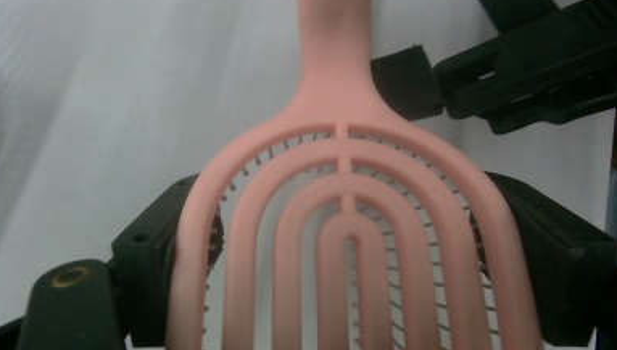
Prompt: Camera-to-pixel x=612, y=226 range? I need it in cm.
Response: 26.3

Prompt: Estimate, in the real 3D scene, the distance from pixel x=242, y=12 to pixel x=612, y=226. I need it in cm.
Response: 30.7

Prompt: What distance separates pixel x=24, y=116 from the camera? I need it in cm.
Response: 17.4

Prompt: please estimate depth for pixel x=471, y=225
I need it in cm.
Response: 7.3

Prompt: how far away is pixel x=569, y=25 from the camera in this shot
I need it in cm.
Response: 10.3

Prompt: Tell me: pixel x=456, y=62 or pixel x=242, y=12, which is nearer the camera?
Response: pixel x=456, y=62

